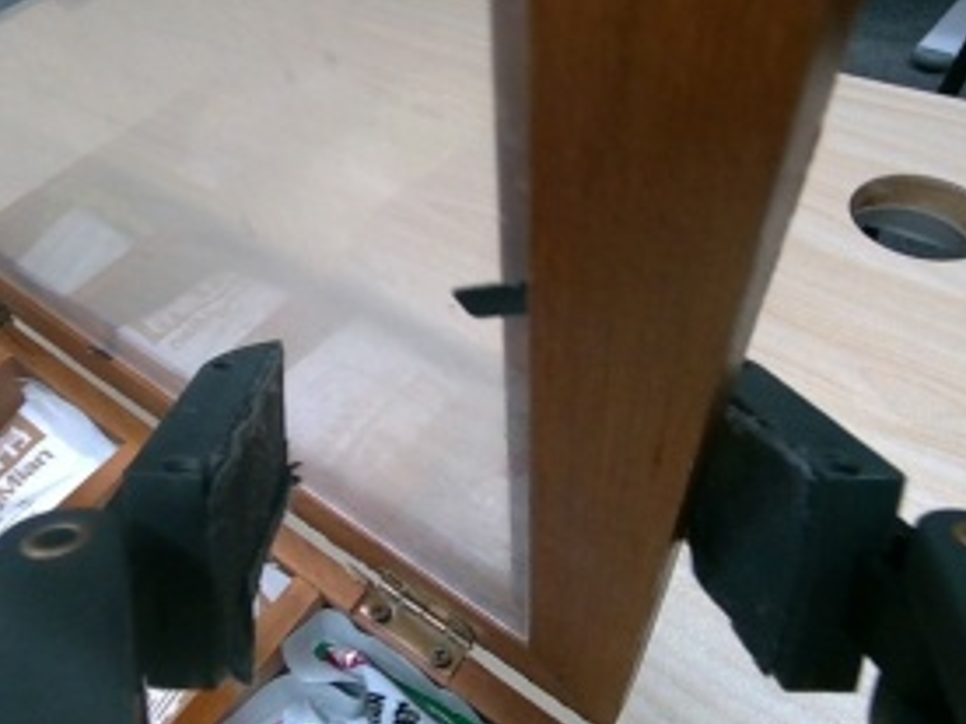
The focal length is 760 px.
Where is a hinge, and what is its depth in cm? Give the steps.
Pixel: (428, 634)
Edge pixels: (365, 595), (463, 655)
Size in the image = √((463 - 365)² + (655 - 595)²) = 115 px
Real size ≈ 2.4 cm
Depth = focal length × real size / size in the image = 760 × 2.4 / 115 = 15.9 cm
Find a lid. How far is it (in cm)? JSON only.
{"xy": [173, 120], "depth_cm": 8.7}
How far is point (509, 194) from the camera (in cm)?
6.0
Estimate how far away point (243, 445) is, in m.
0.076
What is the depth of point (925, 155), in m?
0.305
